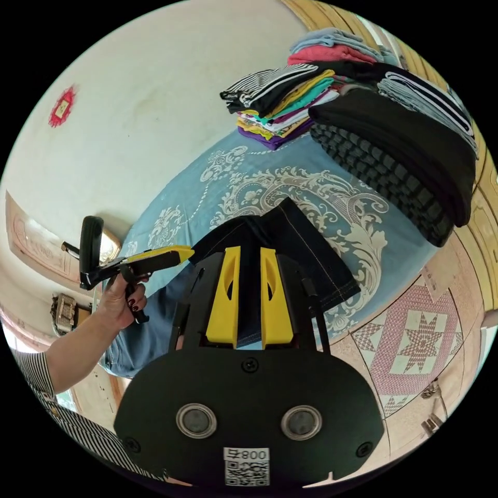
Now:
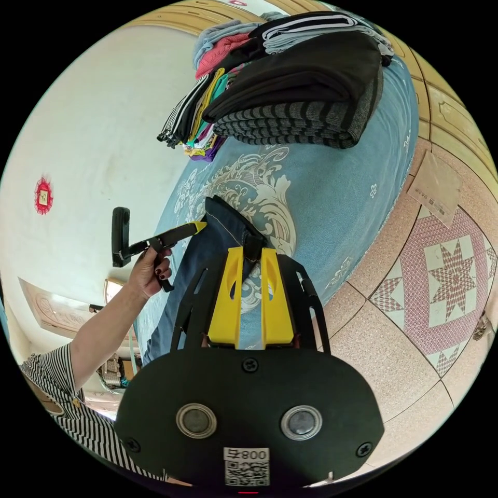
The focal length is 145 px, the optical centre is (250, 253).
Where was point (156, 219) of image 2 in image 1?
[170, 176]
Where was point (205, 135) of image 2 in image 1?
[282, 120]
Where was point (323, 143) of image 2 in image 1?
[417, 225]
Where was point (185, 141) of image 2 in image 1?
[261, 115]
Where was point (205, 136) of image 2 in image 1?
[282, 121]
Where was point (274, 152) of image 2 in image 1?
[370, 196]
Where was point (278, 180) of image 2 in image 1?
[376, 233]
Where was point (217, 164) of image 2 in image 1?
[285, 159]
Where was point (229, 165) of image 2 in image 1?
[306, 171]
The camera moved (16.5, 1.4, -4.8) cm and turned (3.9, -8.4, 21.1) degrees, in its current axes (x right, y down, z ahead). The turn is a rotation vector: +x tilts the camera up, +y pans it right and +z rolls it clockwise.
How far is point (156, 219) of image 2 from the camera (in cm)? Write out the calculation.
Same point in image 1: (170, 176)
Lens distortion: too large to triangulate
Depth ~ 92.7 cm
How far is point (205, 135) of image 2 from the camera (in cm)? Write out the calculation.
Same point in image 1: (282, 120)
Lens distortion: too large to triangulate
Depth ~ 41.5 cm
